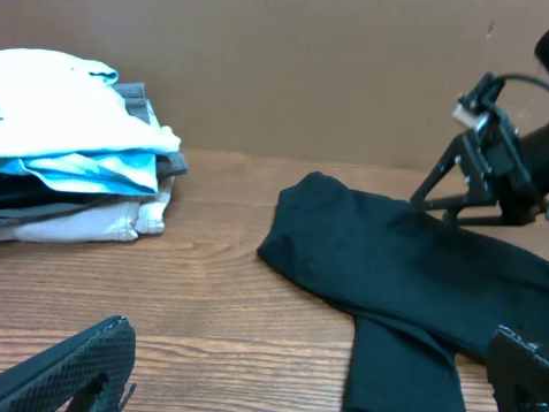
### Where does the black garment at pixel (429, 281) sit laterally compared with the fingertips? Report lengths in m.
right: 0.117 meters

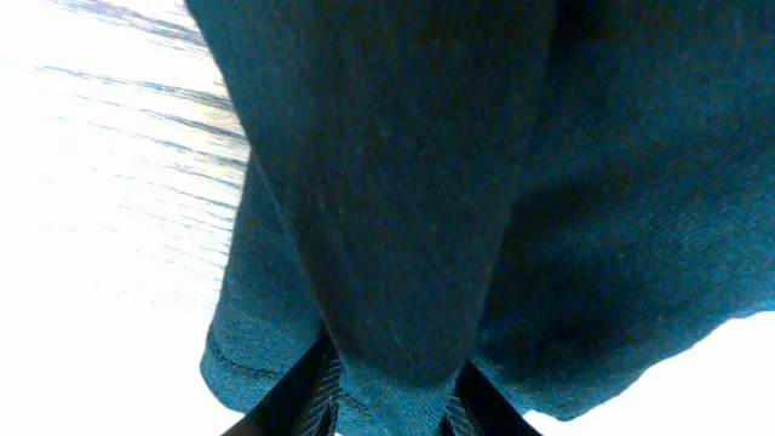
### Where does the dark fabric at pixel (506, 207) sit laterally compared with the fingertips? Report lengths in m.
right: 0.021 meters

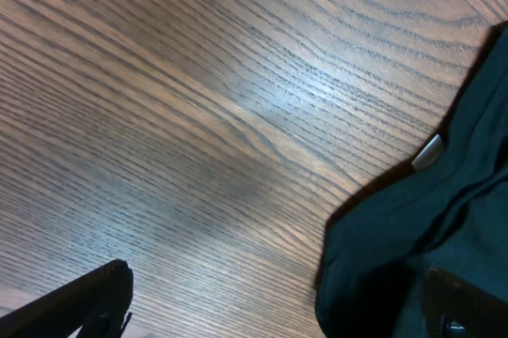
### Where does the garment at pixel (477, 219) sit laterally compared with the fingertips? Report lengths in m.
right: 0.147 meters

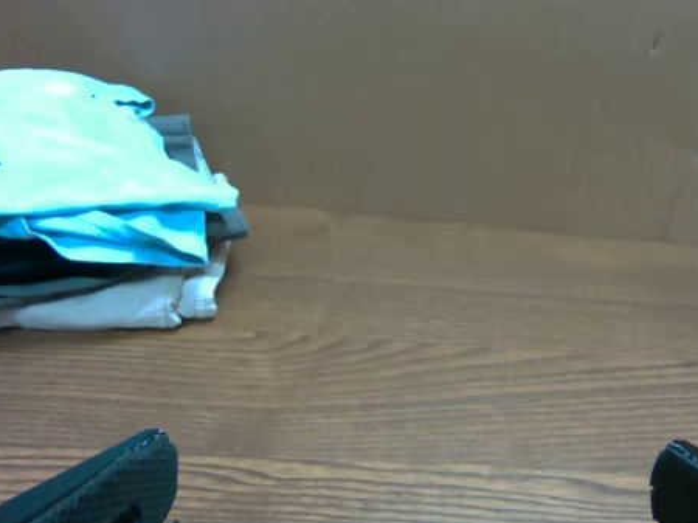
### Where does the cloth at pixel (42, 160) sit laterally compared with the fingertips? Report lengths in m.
left: 0.244 meters

